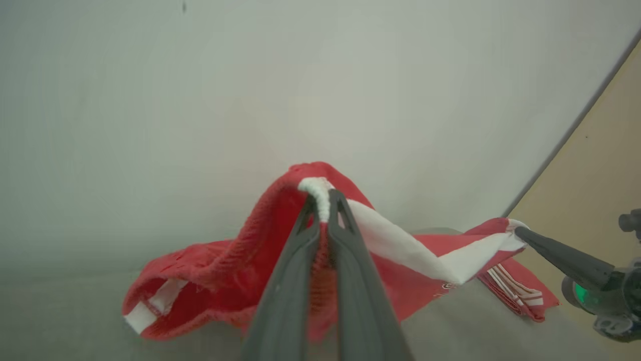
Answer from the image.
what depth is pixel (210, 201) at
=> about 398 millimetres
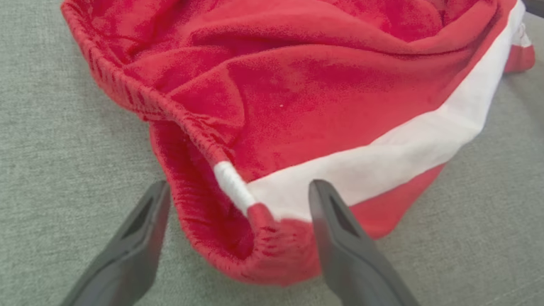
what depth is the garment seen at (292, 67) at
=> about 167 millimetres
